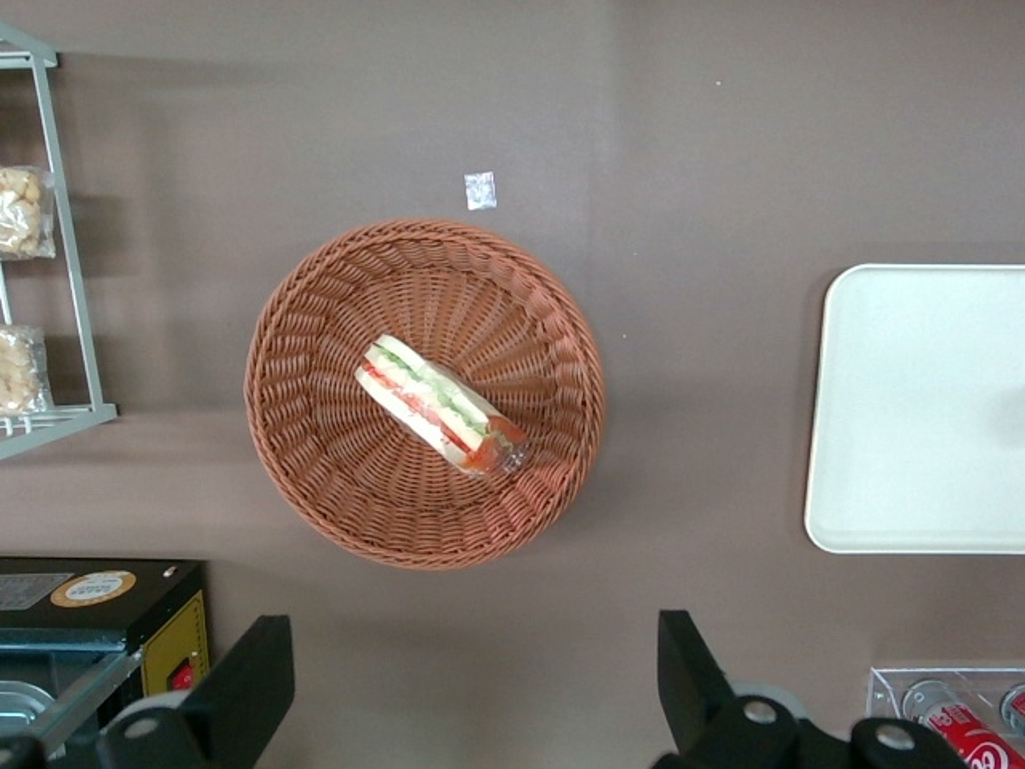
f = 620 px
Taking x to grow rightward, would the offset dx = x_object - x_centre for the round reddish-brown basket @ (321, 465) be positive or negative?
Answer: Negative
Which one would be too big for the other's tight-fitting case, the round reddish-brown basket @ (321, 465) or the sandwich?
Answer: The round reddish-brown basket
Suppose a robot must pull the cream tray @ (921, 409), not push it, so it lines up with the image centre. Which side of the cream tray @ (921, 409) should the gripper hold, right or left?
Answer: Left
Does the round reddish-brown basket @ (321, 465) need a smaller clear spot on the shelf than the sandwich before the robot sets it down?
Answer: No
